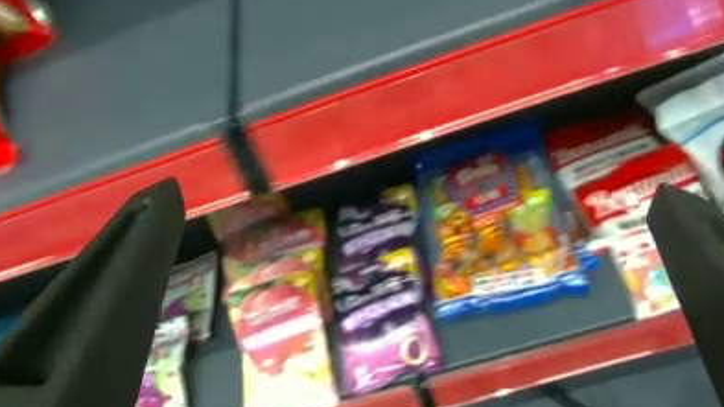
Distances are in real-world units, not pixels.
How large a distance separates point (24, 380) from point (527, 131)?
2.389ft

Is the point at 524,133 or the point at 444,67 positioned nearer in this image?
the point at 444,67

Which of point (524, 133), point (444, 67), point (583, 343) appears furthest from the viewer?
point (524, 133)

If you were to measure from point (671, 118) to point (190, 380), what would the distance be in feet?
2.10

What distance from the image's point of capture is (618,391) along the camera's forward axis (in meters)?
0.94

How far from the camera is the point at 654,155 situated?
2.179ft

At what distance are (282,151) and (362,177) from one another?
459mm

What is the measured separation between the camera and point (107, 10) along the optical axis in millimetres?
485

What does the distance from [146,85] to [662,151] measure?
0.54 metres

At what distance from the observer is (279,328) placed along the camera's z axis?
70.9cm

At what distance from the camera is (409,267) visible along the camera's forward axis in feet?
2.32

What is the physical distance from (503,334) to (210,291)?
1.263ft

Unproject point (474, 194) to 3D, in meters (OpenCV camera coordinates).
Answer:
(0.132, -0.009, 0.714)

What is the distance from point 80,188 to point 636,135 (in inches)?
23.60

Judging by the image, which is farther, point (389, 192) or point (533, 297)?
point (389, 192)

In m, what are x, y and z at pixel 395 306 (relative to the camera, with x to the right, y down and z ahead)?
(0.037, 0.119, 0.688)

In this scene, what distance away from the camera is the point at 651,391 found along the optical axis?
3.030ft

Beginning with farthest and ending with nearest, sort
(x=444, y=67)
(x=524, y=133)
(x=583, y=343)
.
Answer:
1. (x=524, y=133)
2. (x=583, y=343)
3. (x=444, y=67)

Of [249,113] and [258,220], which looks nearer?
[249,113]

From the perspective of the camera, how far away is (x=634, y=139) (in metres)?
0.70

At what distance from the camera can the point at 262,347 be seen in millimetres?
710

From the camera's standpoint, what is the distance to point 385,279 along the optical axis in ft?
2.34

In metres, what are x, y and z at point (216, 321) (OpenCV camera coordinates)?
(-0.188, 0.153, 0.779)
